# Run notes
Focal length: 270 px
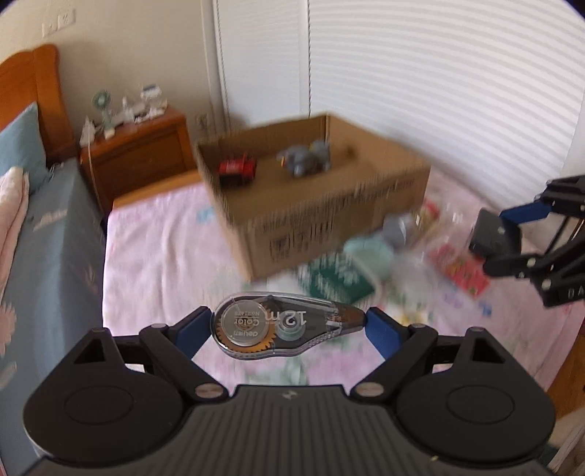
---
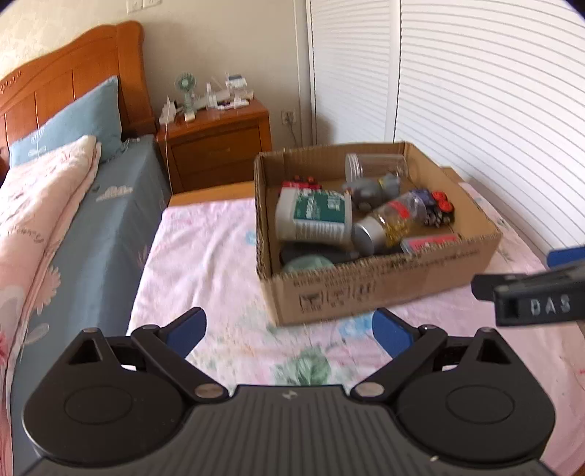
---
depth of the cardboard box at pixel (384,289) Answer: Estimated at 9.4 inches.
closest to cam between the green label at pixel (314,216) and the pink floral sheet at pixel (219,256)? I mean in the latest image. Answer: The closer one is the green label.
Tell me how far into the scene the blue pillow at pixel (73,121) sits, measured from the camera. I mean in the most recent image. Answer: The camera is 30.2 inches from the blue pillow at pixel (73,121).
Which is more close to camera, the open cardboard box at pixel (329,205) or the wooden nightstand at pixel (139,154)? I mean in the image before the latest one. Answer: The open cardboard box is closest.
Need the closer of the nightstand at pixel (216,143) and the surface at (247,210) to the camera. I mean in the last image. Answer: the surface at (247,210)
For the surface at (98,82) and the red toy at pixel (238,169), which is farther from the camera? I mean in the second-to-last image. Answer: My answer is the surface at (98,82).
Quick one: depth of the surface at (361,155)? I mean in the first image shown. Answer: About 16.5 inches.
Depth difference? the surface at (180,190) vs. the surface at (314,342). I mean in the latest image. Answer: About 34.6 inches further away.
